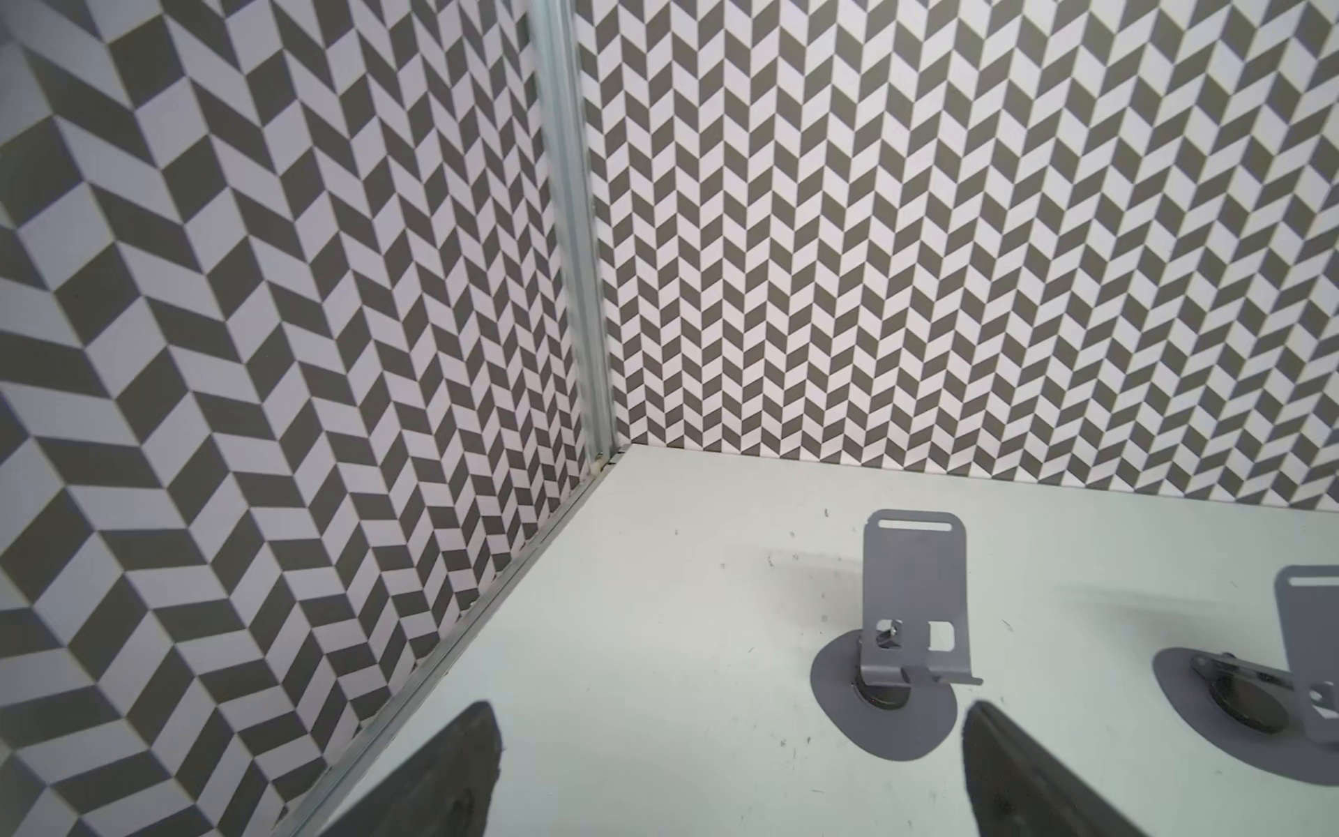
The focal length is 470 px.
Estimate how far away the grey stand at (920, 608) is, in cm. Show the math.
Actual span ~ 13.3 cm
Opposite edges: (866, 750), (955, 517)
Span in pixels = sqrt((955 - 866)**2 + (750 - 517)**2) = 249 px
Depth = focal length * actual span / span in pixels = 470 * 13.3 / 249 = 25.1 cm
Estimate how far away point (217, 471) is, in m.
0.226
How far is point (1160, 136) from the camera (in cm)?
39.0
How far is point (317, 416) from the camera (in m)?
0.271
